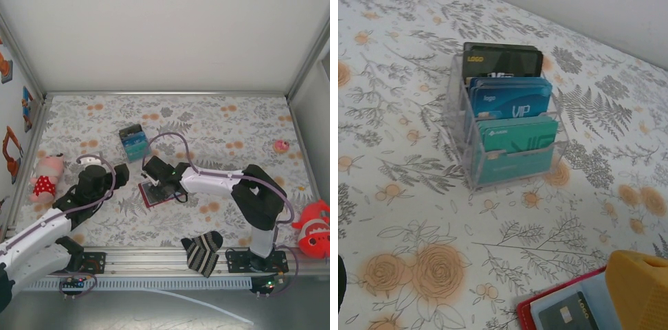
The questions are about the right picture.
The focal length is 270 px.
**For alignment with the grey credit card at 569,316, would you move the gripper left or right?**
Right

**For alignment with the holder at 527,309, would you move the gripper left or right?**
Right

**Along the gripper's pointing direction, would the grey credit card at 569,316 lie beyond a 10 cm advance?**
No

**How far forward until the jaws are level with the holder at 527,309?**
0.077 m

